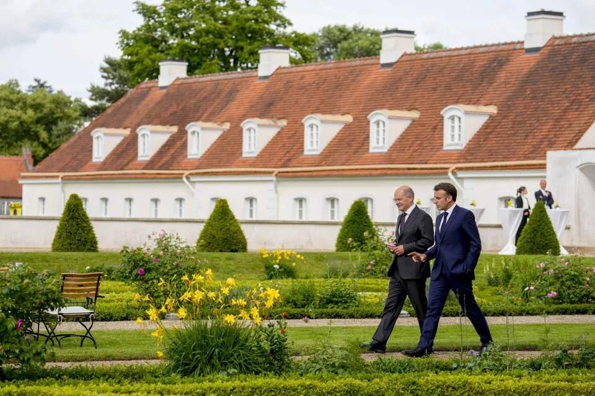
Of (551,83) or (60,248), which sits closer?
(60,248)

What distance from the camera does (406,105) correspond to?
35625 mm

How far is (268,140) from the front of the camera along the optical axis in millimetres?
38719

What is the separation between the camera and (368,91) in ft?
124

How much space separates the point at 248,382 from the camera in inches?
368

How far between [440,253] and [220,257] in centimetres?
1316

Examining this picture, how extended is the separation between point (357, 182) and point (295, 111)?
5769 millimetres

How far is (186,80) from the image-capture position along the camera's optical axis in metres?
46.8

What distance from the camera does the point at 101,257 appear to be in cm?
2386

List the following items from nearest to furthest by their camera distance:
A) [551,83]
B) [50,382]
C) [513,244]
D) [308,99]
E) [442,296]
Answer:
[50,382] < [442,296] < [513,244] < [551,83] < [308,99]

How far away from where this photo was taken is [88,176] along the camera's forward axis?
43625 mm

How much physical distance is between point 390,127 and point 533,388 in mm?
25274

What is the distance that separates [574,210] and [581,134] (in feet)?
7.56

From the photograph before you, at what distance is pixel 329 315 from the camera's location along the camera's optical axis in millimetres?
15898

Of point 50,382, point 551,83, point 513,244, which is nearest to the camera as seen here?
point 50,382

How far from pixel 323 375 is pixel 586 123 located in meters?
22.0

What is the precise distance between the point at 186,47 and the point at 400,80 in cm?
1768

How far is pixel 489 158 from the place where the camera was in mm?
31156

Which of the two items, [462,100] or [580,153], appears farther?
[462,100]

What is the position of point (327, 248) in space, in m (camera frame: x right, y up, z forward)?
(0.84, -1.41, 29.58)

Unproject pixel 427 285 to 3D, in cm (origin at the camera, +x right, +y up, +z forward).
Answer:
(214, -144, 1742)

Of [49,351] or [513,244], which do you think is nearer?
[49,351]

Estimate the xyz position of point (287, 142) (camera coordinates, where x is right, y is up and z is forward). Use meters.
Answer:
(-0.37, 2.01, 37.88)
